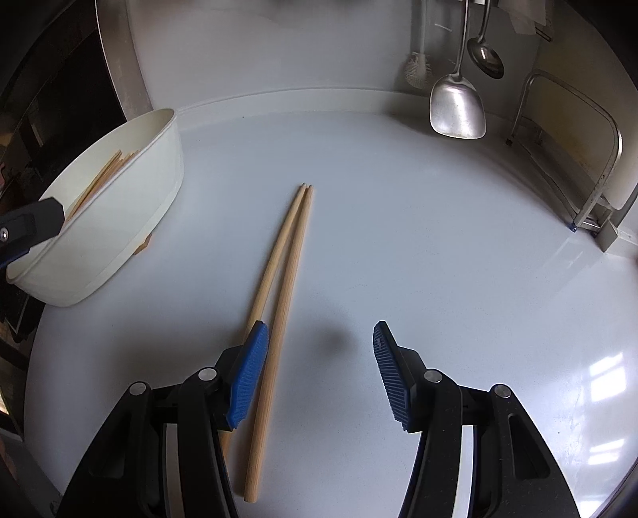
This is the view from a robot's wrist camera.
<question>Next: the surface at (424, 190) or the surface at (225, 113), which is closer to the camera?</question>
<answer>surface at (424, 190)</answer>
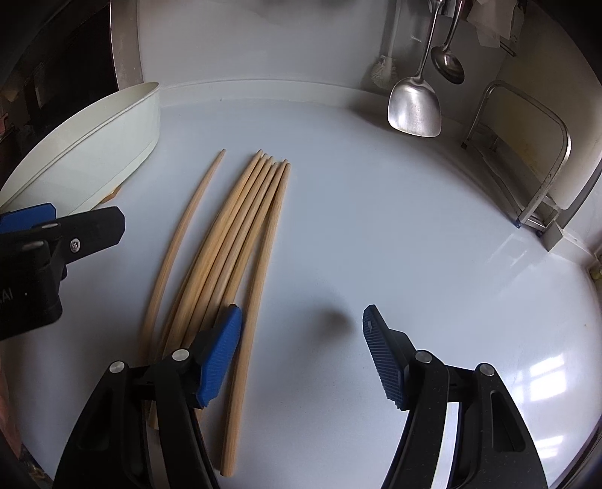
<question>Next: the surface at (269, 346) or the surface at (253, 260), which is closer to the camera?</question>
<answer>surface at (269, 346)</answer>
